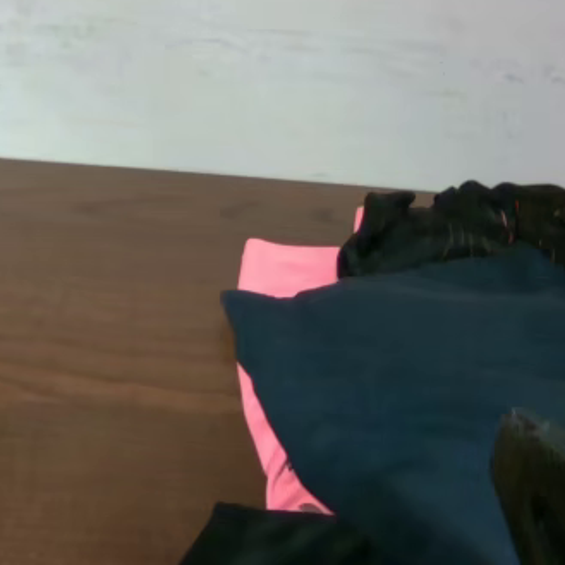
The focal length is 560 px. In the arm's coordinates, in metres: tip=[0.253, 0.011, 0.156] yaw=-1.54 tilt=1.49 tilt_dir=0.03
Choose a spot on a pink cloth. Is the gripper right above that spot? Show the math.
Pink cloth: pixel (280, 289)
Spot straight below the gripper: below the picture
Gap right in the picture ≈ 0.054 m
Gap up in the picture ≈ 0.288 m
Picture right, in the arm's axes = (cos(yaw), sin(yaw)) = (cos(-1.54), sin(-1.54)) = (0.031, -1.000)
Picture up, in the arm's axes = (-sin(yaw), cos(yaw)) = (1.000, 0.031)
Move = gap right × picture right + gap up × picture up = 0.054 × (0.031, -1.000) + 0.288 × (1.000, 0.031) = (0.290, -0.045) m
Goal = tip + move = (0.253, 0.011) + (0.290, -0.045) = (0.543, -0.034) m
Length of the move = √(0.290² + (-0.045)²) = 0.293 m
Lined up (within 0.02 m)? 0.293 ≥ 0.02, so no
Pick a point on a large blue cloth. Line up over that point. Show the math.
Large blue cloth: pixel (495, 376)
Spot straight below the gripper: below the picture
Gap right in the picture ≈ 0.153 m
Gap up in the picture ≈ 0.159 m
Picture right, in the arm's axes = (cos(yaw), sin(yaw)) = (cos(-1.54), sin(-1.54)) = (0.031, -1.000)
Picture up, in the arm's axes = (-sin(yaw), cos(yaw)) = (1.000, 0.031)
Move = gap right × picture right + gap up × picture up = 0.153 × (0.031, -1.000) + 0.159 × (1.000, 0.031) = (0.164, -0.148) m
Goal = tip + move = (0.253, 0.011) + (0.164, -0.148) = (0.417, -0.137) m
Length of the move = √(0.164² + (-0.148)²) = 0.221 m
Lined up before moving (within 0.02 m)? 0.221 ≥ 0.02, so no
